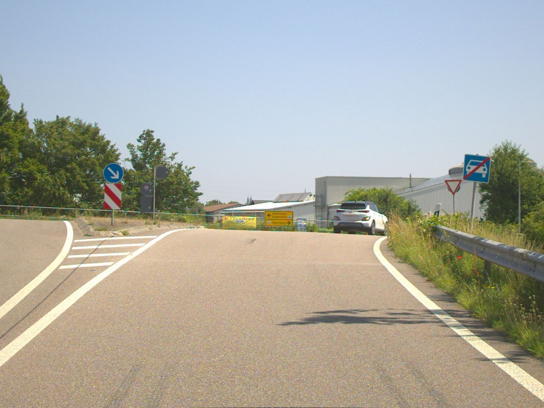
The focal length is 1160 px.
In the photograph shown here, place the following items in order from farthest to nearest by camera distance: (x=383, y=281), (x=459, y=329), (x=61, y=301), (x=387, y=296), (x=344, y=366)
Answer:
(x=383, y=281) → (x=387, y=296) → (x=61, y=301) → (x=459, y=329) → (x=344, y=366)

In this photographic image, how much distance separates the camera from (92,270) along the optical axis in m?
19.2

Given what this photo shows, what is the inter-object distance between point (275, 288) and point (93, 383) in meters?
7.82

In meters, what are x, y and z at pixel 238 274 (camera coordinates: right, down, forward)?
(-0.54, 1.15, 18.95)

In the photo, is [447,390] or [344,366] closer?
[447,390]

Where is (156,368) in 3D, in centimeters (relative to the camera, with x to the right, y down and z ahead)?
(-94, 134, 955)

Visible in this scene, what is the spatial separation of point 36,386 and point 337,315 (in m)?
5.29

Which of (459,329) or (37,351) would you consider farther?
(459,329)

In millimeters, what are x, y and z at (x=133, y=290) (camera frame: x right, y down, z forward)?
(-1899, 1171, 15963)

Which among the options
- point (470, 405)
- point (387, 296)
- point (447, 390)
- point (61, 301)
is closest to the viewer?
point (470, 405)

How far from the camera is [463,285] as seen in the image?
16118mm

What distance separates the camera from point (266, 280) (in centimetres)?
1775

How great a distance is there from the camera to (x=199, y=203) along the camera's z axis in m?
77.3

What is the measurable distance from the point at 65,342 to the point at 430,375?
142 inches

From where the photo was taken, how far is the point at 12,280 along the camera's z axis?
17421mm

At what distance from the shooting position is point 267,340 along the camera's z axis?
11187 millimetres

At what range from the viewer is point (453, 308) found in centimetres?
1412

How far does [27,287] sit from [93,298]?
70.5 inches

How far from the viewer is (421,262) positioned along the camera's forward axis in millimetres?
21846

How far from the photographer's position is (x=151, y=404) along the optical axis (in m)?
8.05

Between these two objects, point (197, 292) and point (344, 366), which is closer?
point (344, 366)

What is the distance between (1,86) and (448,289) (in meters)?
63.0

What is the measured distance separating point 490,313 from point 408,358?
304cm
